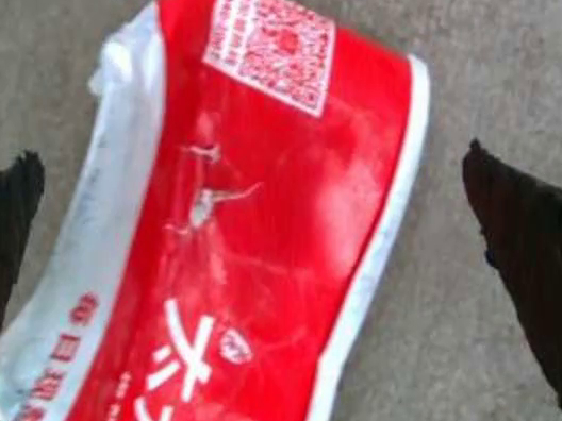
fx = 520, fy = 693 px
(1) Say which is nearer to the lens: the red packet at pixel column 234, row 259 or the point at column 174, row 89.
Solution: The point at column 174, row 89
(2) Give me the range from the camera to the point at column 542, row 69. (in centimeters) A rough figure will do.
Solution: 18 centimeters
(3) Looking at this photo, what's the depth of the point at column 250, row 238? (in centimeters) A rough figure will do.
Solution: 16 centimeters
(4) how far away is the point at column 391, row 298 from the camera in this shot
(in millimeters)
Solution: 184 millimeters
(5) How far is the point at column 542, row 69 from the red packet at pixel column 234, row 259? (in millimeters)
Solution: 113 millimeters
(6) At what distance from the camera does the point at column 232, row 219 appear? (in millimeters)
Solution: 154 millimeters
